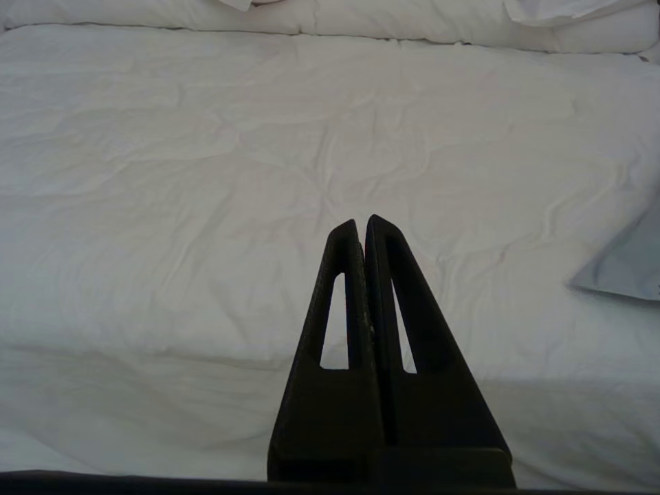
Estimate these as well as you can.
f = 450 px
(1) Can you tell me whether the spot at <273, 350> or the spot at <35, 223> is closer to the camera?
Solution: the spot at <273, 350>
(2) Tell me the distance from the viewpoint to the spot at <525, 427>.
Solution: about 18.1 inches
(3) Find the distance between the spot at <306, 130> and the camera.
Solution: about 29.1 inches
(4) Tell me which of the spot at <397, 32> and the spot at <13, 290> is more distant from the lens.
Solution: the spot at <397, 32>
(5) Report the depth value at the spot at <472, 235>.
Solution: about 21.9 inches
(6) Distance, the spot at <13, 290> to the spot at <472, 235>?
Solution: about 20.4 inches
